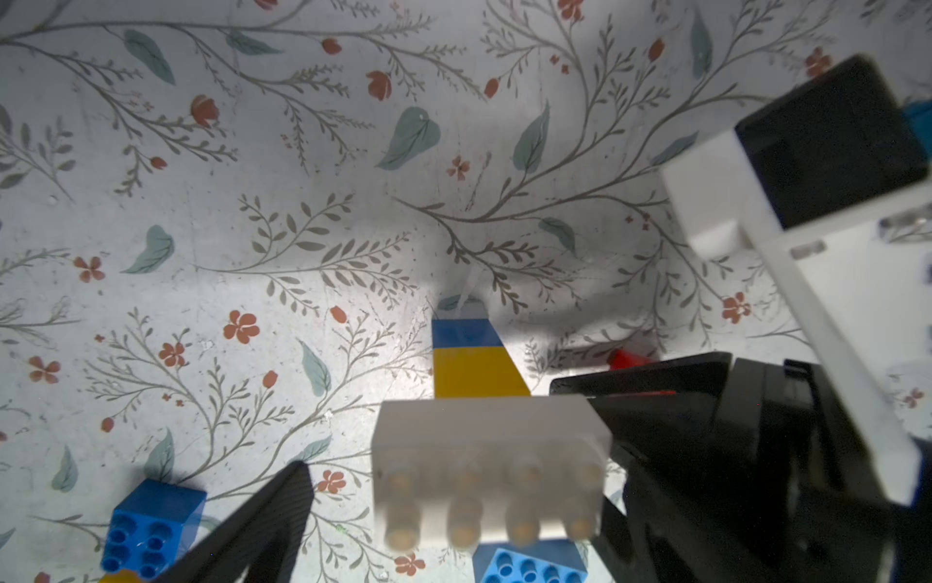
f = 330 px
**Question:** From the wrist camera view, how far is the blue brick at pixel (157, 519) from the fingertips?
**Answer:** 17.5 cm

